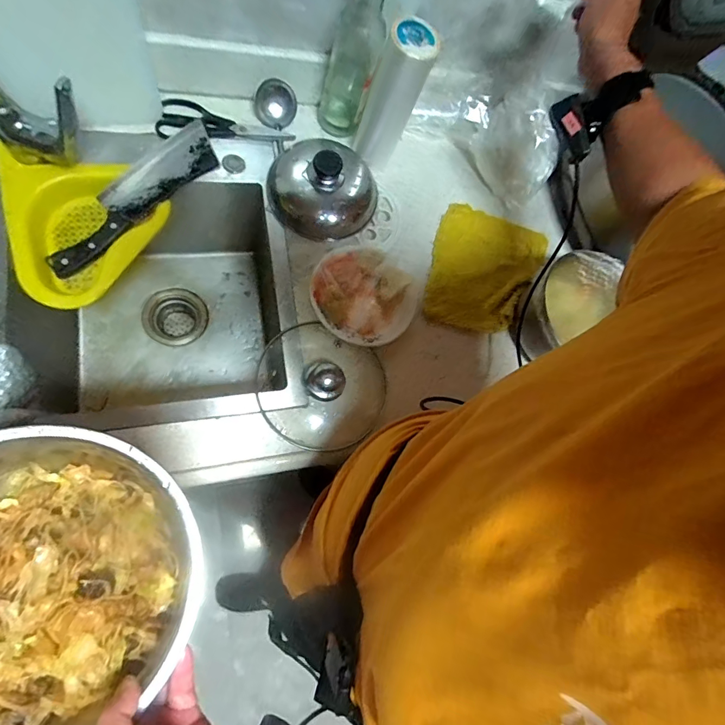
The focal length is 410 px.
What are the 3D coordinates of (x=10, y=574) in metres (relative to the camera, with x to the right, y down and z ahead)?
(-0.251, 0.151, 0.294)

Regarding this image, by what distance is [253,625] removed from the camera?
3.821ft

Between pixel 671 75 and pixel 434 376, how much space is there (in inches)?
26.01

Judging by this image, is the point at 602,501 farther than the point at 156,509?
No

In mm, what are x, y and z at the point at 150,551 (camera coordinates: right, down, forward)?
(-173, 154, 337)

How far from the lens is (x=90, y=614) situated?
0.969 feet

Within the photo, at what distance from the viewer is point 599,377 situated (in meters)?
0.248

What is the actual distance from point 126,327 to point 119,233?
0.706 ft

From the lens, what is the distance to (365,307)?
61.7cm

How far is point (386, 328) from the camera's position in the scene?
624mm

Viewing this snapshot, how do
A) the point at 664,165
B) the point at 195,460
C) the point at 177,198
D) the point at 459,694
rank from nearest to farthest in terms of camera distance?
the point at 459,694 → the point at 664,165 → the point at 195,460 → the point at 177,198

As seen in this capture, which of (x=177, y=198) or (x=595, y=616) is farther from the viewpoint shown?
(x=177, y=198)

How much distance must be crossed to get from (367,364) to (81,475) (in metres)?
0.365

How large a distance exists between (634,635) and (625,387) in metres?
0.124

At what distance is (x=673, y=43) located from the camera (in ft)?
2.112

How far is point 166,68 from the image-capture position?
0.614 m

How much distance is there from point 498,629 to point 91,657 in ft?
0.944

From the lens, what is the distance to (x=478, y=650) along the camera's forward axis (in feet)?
0.594

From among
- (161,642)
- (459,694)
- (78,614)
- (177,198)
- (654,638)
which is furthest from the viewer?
(177,198)

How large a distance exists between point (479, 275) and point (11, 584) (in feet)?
2.223

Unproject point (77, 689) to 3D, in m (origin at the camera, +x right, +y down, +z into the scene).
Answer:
(-0.204, 0.235, 0.296)

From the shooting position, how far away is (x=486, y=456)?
0.256 meters

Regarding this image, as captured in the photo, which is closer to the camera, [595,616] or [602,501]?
[595,616]
